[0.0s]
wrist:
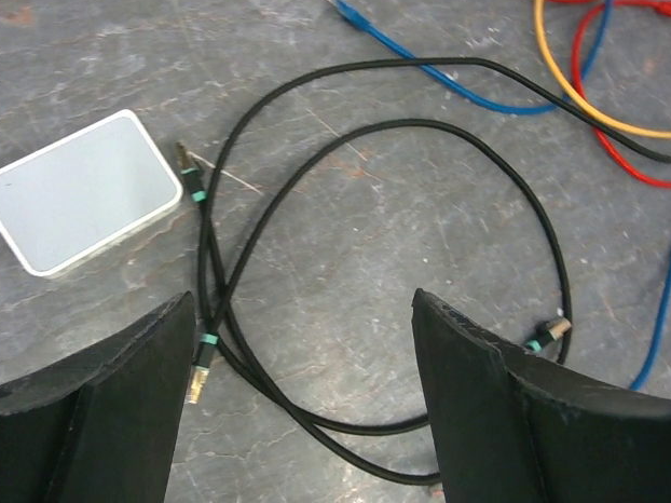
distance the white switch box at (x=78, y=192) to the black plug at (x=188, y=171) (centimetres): 7
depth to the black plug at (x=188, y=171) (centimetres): 32
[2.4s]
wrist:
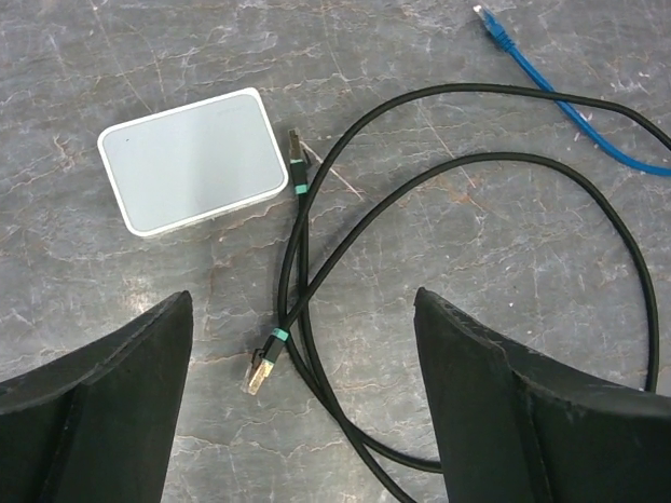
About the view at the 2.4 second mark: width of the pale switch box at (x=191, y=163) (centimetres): 7
